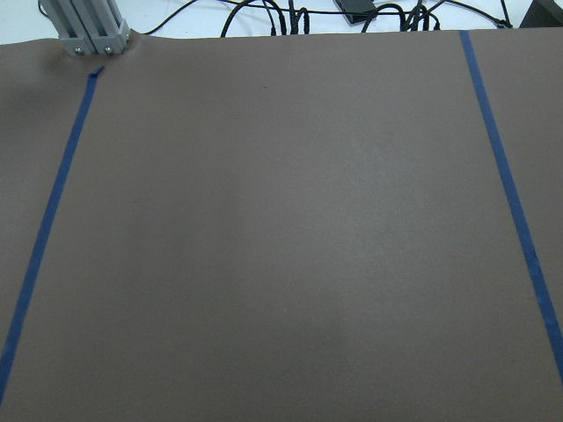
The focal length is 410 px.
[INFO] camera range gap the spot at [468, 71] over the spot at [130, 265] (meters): 0.092
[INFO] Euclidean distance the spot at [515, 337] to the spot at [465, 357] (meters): 0.040
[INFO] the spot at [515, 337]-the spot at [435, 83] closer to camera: spot at [515, 337]
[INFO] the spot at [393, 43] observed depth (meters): 0.446
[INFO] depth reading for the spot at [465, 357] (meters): 0.285
